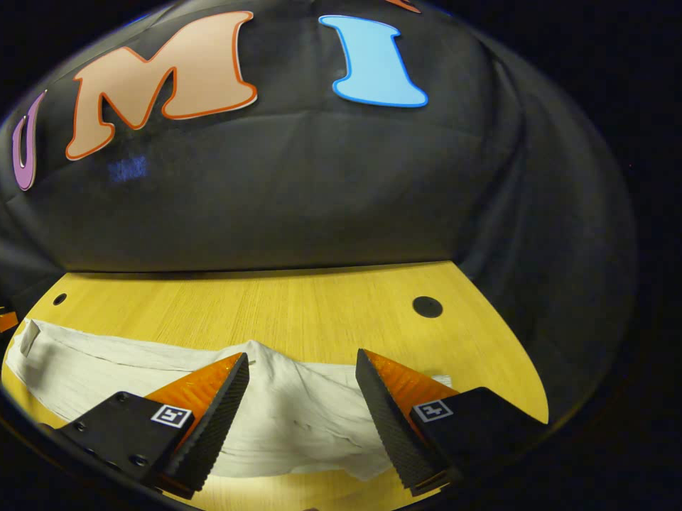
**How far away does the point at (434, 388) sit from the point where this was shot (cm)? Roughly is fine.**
~9cm

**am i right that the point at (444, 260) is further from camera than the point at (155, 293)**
yes

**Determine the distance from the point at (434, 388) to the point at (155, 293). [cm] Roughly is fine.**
~49cm

